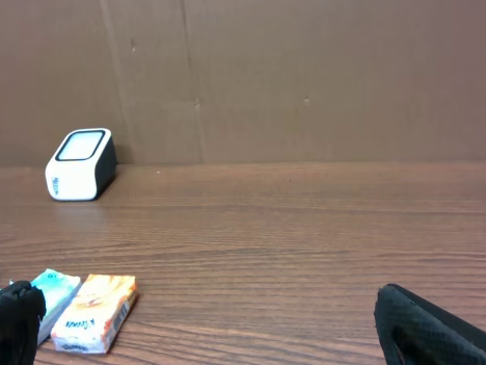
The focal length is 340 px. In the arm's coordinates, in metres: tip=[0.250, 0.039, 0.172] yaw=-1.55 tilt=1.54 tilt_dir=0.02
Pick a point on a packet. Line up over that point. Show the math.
Packet: pixel (87, 327)
Where the gripper would land: below the image
Error right in the image: about -0.127 m
Error up in the image: about 0.132 m
Image right, in the arm's axes = (cos(yaw), sin(yaw)) = (cos(-1.55), sin(-1.55)) = (0.021, -1.000)
Image up, in the arm's axes = (-sin(yaw), cos(yaw)) = (1.000, 0.021)
Move = error right * image right + error up * image up = -0.127 * (0.021, -1.000) + 0.132 * (1.000, 0.021) = (0.129, 0.130) m
Goal = tip + move = (0.250, 0.039) + (0.129, 0.130) = (0.379, 0.169) m
Distance to move = sqrt(0.129^2 + 0.130^2) = 0.183 m
Lined up to begin with (within 0.02 m)? 0.183 >= 0.02, so no
